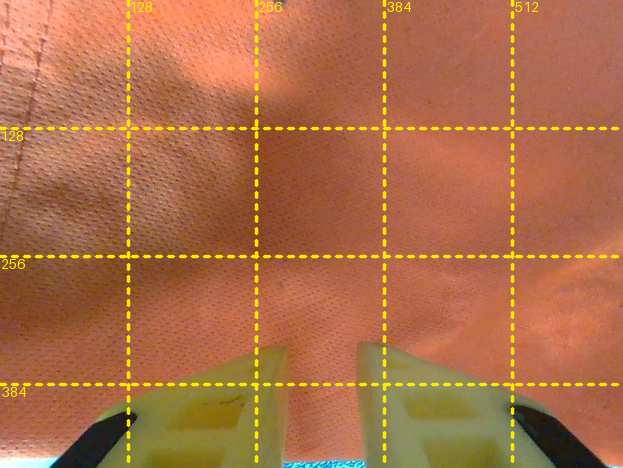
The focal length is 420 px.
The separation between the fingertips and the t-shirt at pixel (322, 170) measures 0.052 m.
